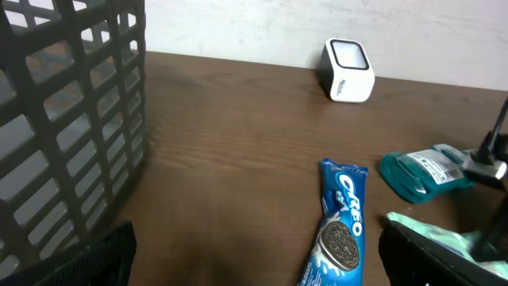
**Question:** If the blue Oreo pack is to end up where the bottle at 422,174 is now, must it go left or right in the camera view?
A) left
B) right
**Answer:** B

**Question:** Assuming grippers parked at each side edge of the image and the closer one picks things up, will the right gripper pick up the blue Oreo pack?
A) no
B) yes
**Answer:** B

**Question:** Which side should I shove the bottle at 422,174 from, left or right, so it slides out of the frame across the more distant side edge?
A) right
B) left
**Answer:** A

**Question:** If the image is covered over from the top downward, is the blue Oreo pack hidden before the bottle at 422,174?
A) no
B) yes
**Answer:** A

